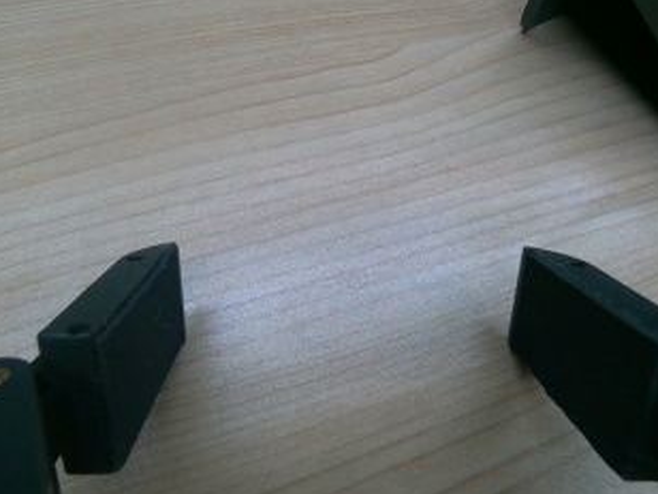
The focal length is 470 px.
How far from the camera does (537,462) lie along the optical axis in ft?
0.321

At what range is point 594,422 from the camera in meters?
0.074

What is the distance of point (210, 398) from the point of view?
0.328ft

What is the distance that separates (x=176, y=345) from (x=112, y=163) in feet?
0.205

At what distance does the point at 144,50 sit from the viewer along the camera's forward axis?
0.481 feet

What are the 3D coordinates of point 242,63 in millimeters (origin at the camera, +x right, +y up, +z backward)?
(-28, 59, -147)

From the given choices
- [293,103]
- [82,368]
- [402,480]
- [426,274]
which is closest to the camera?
[82,368]

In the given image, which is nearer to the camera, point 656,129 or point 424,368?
point 424,368

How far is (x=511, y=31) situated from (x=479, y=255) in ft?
0.290

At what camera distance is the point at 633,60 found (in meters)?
0.156

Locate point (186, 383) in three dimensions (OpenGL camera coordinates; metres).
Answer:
(-0.032, -0.030, -0.101)

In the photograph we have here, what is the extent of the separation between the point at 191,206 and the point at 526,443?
9.7cm

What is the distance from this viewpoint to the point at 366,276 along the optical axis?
0.379ft

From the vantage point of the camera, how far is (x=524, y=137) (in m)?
0.139

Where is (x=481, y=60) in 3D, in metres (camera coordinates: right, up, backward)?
(0.049, 0.060, -0.152)

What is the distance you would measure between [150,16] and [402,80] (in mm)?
88

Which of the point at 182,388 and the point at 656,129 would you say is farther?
the point at 656,129

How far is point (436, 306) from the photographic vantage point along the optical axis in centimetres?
11.3

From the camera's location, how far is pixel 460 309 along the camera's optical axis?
0.113 metres

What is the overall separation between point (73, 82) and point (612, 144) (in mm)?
162

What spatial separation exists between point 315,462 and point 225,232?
0.193ft

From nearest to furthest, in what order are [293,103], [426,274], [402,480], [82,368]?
[82,368]
[402,480]
[426,274]
[293,103]
